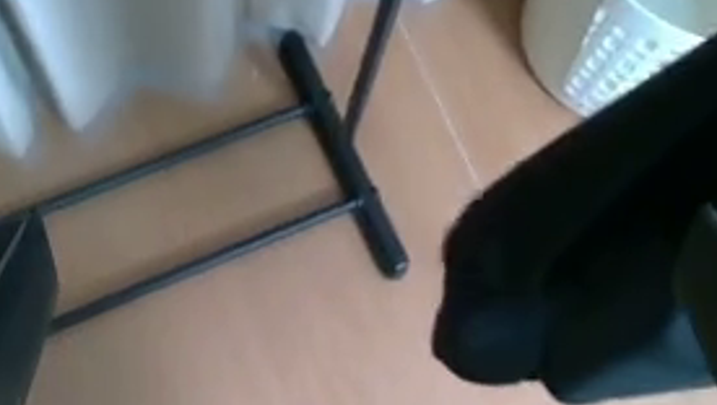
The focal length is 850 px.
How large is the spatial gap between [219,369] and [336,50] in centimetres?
54.1

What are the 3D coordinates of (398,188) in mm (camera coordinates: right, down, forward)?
(58, -20, 1305)

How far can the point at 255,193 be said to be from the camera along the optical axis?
126.7 cm

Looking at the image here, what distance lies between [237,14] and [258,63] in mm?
116

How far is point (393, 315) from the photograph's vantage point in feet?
4.042

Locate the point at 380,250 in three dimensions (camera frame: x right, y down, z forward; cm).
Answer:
(3.0, 7.2, 124.6)

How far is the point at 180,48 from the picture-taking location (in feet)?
3.868

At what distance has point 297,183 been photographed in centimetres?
128.2

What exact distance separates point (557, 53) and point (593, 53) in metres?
0.087

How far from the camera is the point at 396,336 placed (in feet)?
4.007

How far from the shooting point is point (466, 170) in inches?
52.42

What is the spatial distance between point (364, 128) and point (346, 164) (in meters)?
0.087

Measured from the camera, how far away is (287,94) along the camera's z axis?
52.46 inches

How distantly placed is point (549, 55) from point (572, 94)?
73 millimetres

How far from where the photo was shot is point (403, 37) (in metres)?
1.398

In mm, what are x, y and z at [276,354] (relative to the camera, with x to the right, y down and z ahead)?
(-117, 216, 1186)

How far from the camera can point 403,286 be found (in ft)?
4.102

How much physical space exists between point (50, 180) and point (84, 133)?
0.087 m
